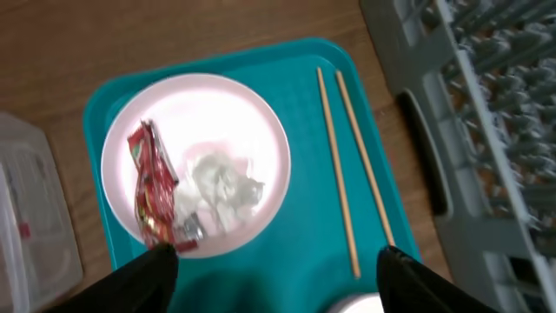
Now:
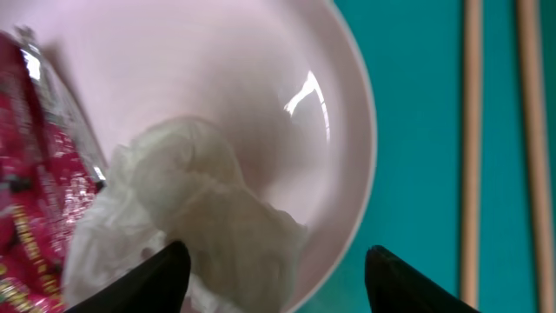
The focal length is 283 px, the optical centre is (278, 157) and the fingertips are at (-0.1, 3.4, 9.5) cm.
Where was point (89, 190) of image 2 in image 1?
[171, 184]
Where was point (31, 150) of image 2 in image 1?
[150, 167]
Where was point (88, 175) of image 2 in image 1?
[171, 177]
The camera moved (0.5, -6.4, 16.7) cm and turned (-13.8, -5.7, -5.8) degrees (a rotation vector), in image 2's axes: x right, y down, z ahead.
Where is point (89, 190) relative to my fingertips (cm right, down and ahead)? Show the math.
In image 1: (171, 184)
Lens distortion: small
With the camera's turn undone = (171, 184) rotated by (13.8, 5.7, 5.8) degrees = (203, 106)
Parallax in x = 203 - 89 = 114 px
Pixels from centre = 203 - 278 = -75 px
Depth = (focal length · move right - pixels from centre · move ahead) / parallax = (283 · 0.5 - (-75) · 16.7) / 114 = (141.5 - (-1252.5)) / 114 = 1394 / 114 = 12.2 cm
Right of the camera = (x - centre x) · depth / focal length = (89 - 278) · 12.2 / 283 = -8.1 cm
Down from the camera = (y - centre y) · depth / focal length = (190 - 157) · 12.2 / 283 = 1.4 cm
From the fingertips = (right, down, depth) - fingertips = (-8.1, 1.4, 12.2) - (-0.1, 3.4, 9.5) = (-8.0, -2.0, 2.7) cm
Between the fingers? no
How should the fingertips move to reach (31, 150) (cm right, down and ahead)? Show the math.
In image 1: (150, 167)
Lens distortion: small
With the camera's turn undone = (150, 167) rotated by (13.8, 5.7, 5.8) degrees = (183, 87)
Parallax in x = 183 - 31 = 152 px
Pixels from centre = 183 - 278 = -95 px
Depth = (focal length · move right - pixels from centre · move ahead) / parallax = (283 · 0.5 - (-95) · 16.7) / 152 = (141.5 - (-1586.5)) / 152 = 1728 / 152 = 11.4 cm
Right of the camera ≈ -10.1 cm
Down from the camera ≈ -0.3 cm
From the fingertips = (right, down, depth) - fingertips = (-10.1, -0.3, 11.4) - (-0.1, 3.4, 9.5) = (-10.0, -3.7, 1.9) cm
Between the fingers? no
